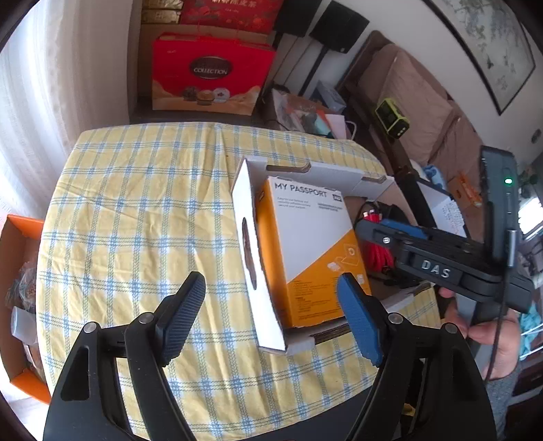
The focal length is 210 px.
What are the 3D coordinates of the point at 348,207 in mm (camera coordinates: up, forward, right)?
(21, 311, 118)

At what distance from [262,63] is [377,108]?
0.464m

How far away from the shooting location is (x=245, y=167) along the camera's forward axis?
20.3 centimetres

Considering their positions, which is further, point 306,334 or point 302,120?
point 302,120

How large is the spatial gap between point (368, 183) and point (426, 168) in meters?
0.915

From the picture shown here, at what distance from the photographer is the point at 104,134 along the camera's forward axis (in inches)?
8.86

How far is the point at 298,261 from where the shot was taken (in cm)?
17.7

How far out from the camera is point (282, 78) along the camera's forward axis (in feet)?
2.929

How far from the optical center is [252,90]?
556 millimetres

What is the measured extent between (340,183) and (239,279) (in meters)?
0.181

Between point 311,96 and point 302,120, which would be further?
point 311,96

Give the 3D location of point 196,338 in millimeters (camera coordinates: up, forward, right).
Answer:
(-107, 164, -68)

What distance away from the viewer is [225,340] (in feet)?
0.561

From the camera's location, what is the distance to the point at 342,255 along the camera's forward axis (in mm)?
202

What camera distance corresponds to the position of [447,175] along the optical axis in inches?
43.74

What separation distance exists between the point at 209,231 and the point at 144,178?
0.107 metres

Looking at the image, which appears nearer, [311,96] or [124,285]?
[124,285]
